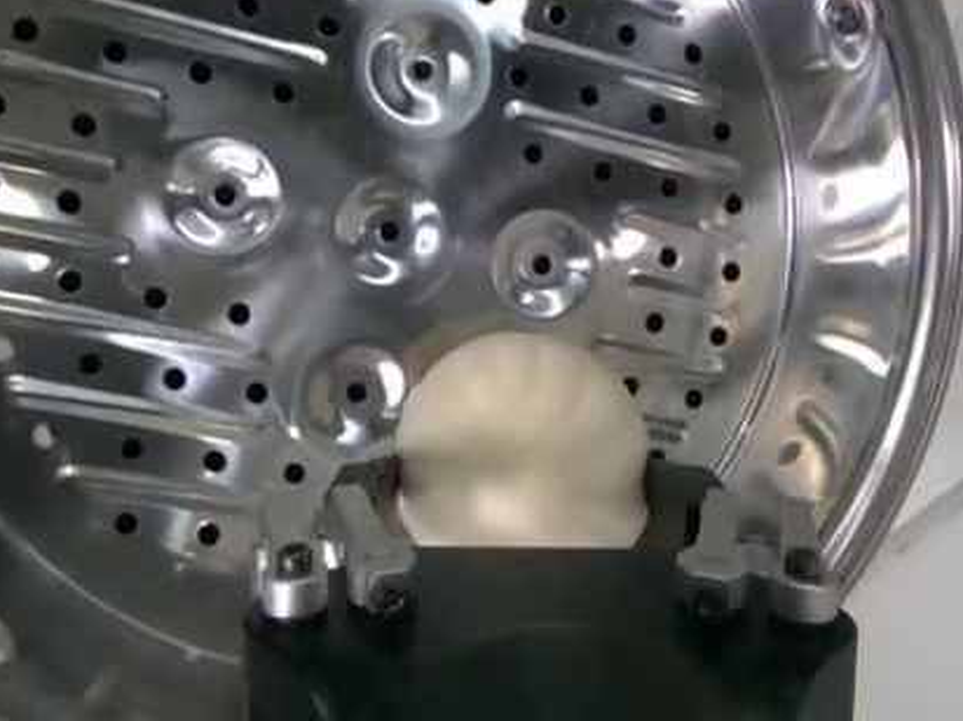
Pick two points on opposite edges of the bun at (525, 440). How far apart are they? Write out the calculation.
Actual size ≈ 7.5 cm
Endpoints: (397, 440), (645, 440)
Size in pixels = 645 - 397 = 248 px
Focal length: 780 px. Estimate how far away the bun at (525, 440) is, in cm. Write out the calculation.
Distance = focal length × actual size / size in pixels = 780 × 7.5 / 248 = 23.6 cm
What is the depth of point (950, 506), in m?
0.476
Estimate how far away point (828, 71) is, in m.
0.236
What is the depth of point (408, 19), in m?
0.243
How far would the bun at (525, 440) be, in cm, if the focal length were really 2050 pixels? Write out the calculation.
Distance = focal length × actual size / size in pixels = 2050 × 7.5 / 248 = 62.0 cm
